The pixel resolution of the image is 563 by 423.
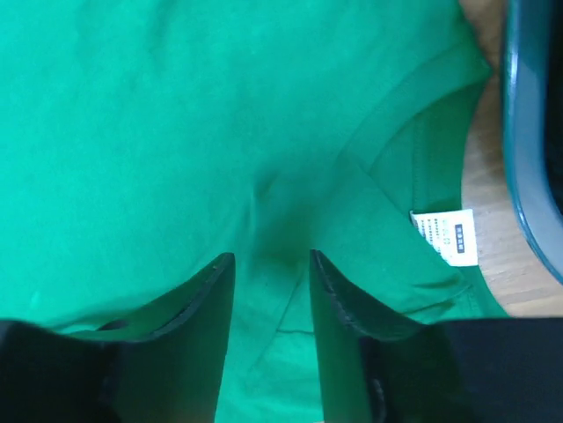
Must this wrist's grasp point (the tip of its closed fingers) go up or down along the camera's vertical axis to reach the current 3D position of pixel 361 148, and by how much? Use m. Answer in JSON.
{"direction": "up", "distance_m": 0.055}

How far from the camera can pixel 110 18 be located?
0.614 feet

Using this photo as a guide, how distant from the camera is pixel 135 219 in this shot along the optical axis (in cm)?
21.8

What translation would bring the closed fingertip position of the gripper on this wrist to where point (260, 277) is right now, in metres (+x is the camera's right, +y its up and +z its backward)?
(-0.009, -0.020, -0.068)

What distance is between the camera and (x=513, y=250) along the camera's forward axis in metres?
0.19

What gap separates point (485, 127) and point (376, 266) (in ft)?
0.31

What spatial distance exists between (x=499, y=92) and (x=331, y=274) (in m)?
0.14

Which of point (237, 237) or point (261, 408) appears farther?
point (261, 408)

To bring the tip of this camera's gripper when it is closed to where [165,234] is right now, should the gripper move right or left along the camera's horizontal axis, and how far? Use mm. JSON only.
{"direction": "left", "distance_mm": 69}

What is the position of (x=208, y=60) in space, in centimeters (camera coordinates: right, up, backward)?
(-4.0, 8.3, -18.7)

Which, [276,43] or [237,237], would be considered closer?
[276,43]

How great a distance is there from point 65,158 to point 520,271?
0.28 meters

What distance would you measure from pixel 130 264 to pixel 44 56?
0.13m

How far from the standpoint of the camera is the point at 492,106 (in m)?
0.17

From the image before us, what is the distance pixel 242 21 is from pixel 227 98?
39mm

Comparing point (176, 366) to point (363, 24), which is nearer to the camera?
point (176, 366)

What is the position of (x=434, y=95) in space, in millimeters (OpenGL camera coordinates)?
(77, 60, -176)

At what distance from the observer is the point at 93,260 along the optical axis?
23.0 centimetres

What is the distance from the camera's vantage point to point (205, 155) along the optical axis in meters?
0.20

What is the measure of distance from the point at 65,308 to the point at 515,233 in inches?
11.57

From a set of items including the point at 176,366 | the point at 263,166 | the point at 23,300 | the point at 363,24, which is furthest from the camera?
the point at 23,300

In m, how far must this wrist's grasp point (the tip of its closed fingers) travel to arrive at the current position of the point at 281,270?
0.07

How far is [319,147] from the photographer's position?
0.630ft

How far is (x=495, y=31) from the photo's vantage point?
0.17 m

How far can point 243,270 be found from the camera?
0.22 meters

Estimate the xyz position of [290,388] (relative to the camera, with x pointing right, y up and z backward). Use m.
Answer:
(0.005, -0.119, -0.237)

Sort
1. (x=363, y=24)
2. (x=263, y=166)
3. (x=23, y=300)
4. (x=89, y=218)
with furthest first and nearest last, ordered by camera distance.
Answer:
(x=23, y=300), (x=89, y=218), (x=263, y=166), (x=363, y=24)
